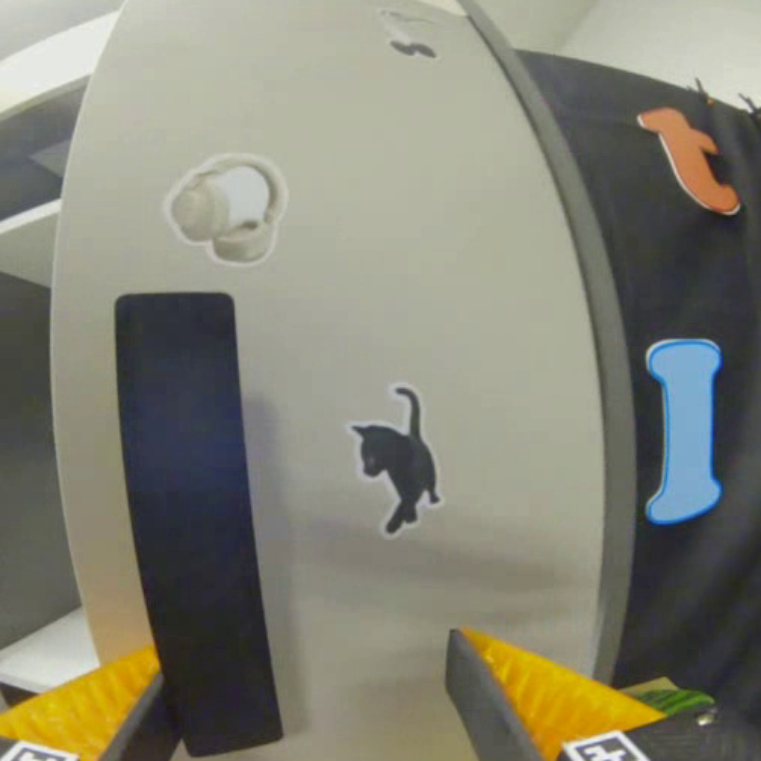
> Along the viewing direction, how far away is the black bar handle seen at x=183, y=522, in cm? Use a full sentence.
Looking through the camera, the black bar handle seen at x=183, y=522 is about 11.4cm away.
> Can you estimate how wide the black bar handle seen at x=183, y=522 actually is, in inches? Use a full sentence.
Width-wise, the black bar handle seen at x=183, y=522 comes in at 1.2in.
